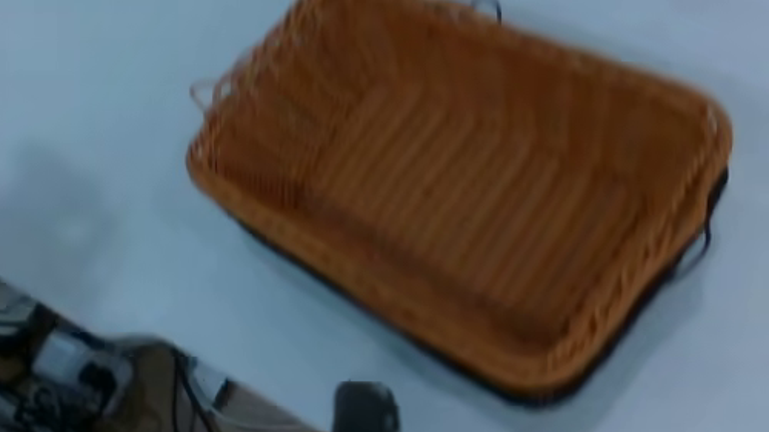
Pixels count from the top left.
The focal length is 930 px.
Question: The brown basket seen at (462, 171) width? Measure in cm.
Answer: Approx. 19.7cm.

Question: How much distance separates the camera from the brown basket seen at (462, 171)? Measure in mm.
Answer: Approx. 651mm.

